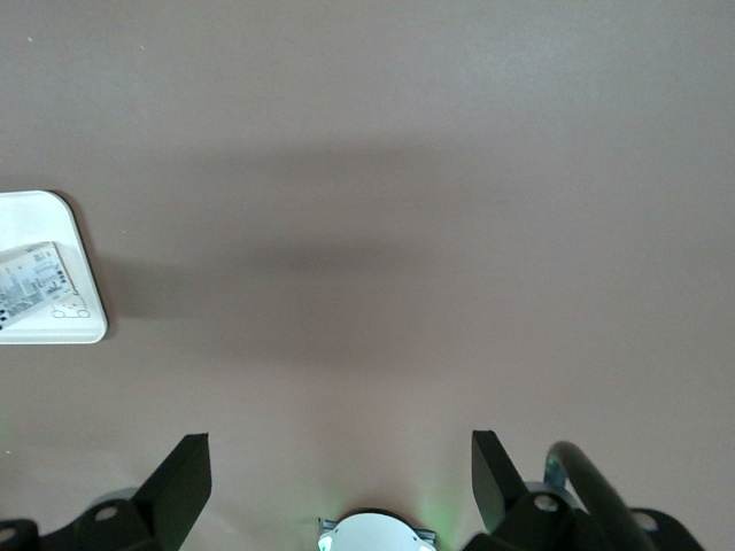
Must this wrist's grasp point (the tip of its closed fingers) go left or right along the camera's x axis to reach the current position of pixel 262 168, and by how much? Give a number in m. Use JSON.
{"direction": "left", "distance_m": 0.114}

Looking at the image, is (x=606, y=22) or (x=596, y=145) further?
(x=596, y=145)

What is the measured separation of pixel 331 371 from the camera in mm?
604

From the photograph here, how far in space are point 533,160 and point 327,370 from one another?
1.200 feet

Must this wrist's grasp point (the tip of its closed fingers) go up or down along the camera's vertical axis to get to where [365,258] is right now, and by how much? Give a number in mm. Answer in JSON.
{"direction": "up", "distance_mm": 82}

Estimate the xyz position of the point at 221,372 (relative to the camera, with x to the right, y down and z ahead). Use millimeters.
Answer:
(-213, 136, 631)

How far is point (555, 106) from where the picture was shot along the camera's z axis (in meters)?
0.446

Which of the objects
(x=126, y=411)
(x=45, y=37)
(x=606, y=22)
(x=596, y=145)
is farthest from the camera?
(x=126, y=411)

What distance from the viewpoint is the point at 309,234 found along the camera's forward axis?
535mm

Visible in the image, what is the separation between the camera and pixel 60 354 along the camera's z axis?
66.1cm

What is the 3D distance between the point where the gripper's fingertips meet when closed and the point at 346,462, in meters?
0.543

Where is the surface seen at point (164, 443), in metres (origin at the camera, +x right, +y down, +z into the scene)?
(-0.326, 0.264, 0.700)

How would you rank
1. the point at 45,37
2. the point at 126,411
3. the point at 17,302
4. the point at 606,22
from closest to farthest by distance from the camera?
the point at 606,22 → the point at 45,37 → the point at 17,302 → the point at 126,411

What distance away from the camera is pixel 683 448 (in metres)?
0.571

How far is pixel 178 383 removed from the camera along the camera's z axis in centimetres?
65.1

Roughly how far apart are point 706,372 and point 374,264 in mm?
419

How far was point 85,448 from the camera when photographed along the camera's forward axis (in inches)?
28.75

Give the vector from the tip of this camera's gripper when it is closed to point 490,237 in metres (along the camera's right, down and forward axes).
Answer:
(0.148, -0.106, 0.341)

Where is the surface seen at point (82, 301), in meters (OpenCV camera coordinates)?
(-0.401, 0.033, 0.612)

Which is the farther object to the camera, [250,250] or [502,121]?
[250,250]

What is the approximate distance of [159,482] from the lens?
11.7cm

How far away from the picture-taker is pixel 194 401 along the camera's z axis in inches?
25.93

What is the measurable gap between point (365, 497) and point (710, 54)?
693 mm

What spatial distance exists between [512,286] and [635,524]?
445 mm

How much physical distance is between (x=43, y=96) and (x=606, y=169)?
2.109 ft

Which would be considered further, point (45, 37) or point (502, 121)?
point (45, 37)

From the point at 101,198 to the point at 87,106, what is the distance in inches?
4.27
